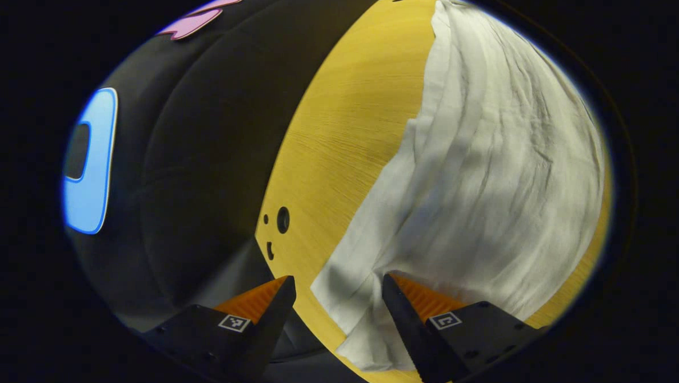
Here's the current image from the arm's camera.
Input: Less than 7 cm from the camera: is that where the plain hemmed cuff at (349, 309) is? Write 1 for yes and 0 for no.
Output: 0
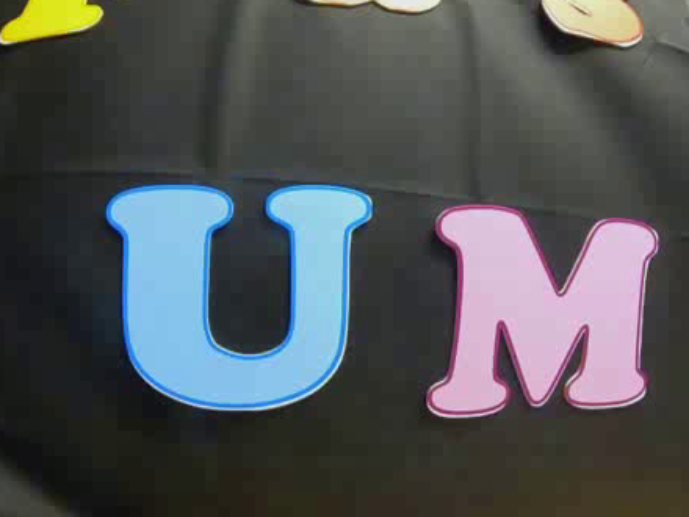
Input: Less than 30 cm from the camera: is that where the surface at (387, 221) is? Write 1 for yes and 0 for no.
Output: 0
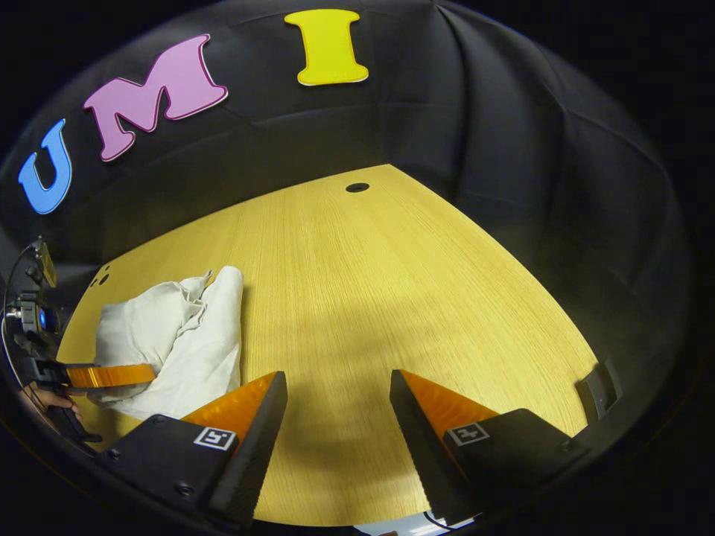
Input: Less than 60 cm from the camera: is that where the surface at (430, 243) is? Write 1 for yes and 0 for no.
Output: 1
